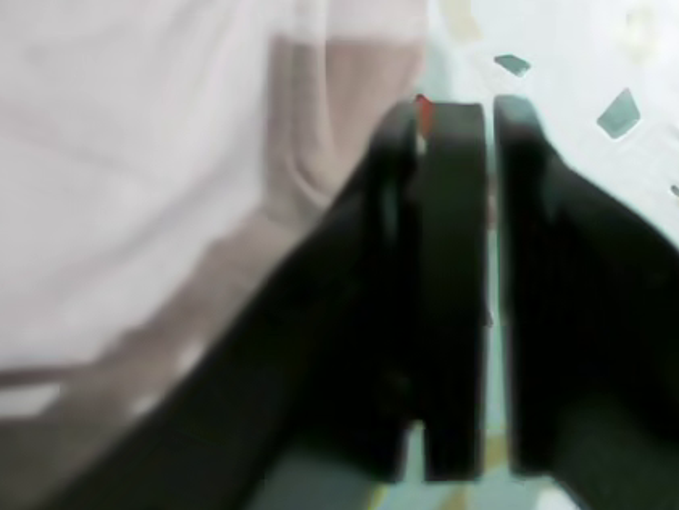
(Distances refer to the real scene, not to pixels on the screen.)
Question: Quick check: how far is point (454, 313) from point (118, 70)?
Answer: 4.8 inches

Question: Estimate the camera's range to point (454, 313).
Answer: 3.5 inches

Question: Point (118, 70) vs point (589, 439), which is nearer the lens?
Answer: point (589, 439)

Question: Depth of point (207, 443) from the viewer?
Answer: 2.7 inches

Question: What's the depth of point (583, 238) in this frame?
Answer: 3.4 inches

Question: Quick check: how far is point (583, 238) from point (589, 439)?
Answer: 0.8 inches

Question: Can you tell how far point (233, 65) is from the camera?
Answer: 7.6 inches

